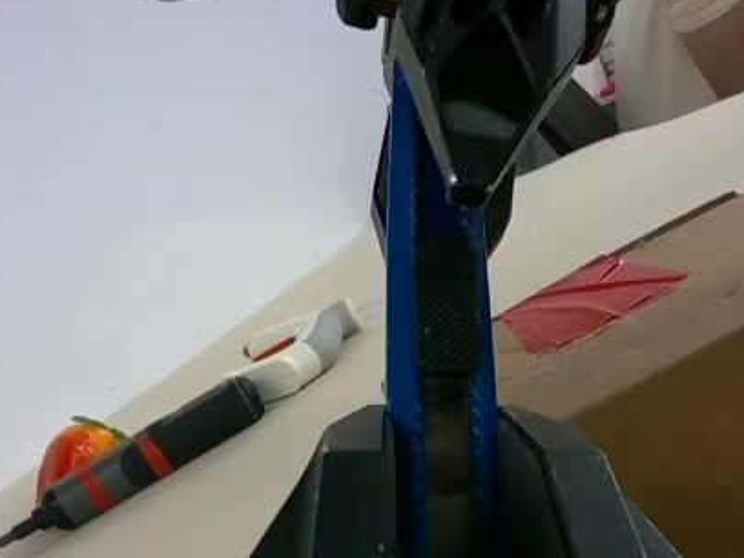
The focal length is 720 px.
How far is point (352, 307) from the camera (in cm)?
53.3
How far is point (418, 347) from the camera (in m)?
0.092
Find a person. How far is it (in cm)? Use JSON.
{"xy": [704, 19], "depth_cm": 92.5}
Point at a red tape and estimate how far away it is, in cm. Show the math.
Position in the image: (588, 298)
Endpoints: (516, 340), (650, 266)
Size in pixels = √((650 − 516)² + (340 − 266)²) = 153 px
True size ≈ 4.8 cm
Depth = focal length × true size ÷ size in pixels = 720 × 4.8 ÷ 153 = 22.6 cm
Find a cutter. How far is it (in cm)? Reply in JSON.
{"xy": [440, 276], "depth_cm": 9.7}
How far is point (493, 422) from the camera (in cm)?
8.7
